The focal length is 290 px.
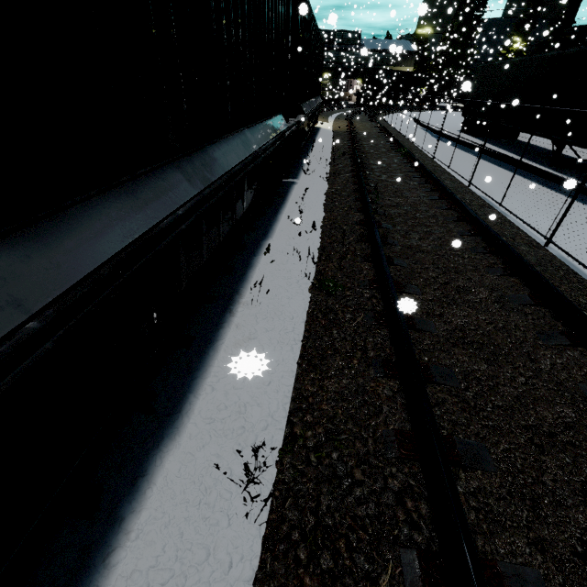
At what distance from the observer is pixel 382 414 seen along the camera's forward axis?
7.91 ft

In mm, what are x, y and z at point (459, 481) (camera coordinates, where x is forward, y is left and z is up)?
(2031, -1146, -1298)

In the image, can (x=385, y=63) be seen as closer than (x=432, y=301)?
No

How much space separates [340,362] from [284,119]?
17.1 feet

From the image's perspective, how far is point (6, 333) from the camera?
0.98 metres

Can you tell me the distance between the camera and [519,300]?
382 centimetres

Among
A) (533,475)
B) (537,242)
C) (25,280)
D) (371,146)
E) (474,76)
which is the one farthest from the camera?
(474,76)

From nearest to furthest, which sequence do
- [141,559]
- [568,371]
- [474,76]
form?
1. [141,559]
2. [568,371]
3. [474,76]

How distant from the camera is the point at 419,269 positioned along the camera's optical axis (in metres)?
4.43

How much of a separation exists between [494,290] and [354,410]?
2.94m

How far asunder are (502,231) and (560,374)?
3.89m

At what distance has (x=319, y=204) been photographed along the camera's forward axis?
680 cm

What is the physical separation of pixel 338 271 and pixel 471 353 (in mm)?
1975

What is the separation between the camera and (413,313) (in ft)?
11.6

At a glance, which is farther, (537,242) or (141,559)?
(537,242)

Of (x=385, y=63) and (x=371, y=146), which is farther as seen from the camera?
(x=385, y=63)

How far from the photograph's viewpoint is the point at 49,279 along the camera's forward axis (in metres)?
1.15

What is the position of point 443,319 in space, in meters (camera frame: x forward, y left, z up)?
(3.48, -1.78, -0.31)

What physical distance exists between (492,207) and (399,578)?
8.06 metres

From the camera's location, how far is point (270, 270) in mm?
4188

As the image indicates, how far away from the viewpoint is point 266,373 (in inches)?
109

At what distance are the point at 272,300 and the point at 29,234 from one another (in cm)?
264

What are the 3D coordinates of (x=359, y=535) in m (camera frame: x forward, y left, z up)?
(1.78, -0.40, -1.46)
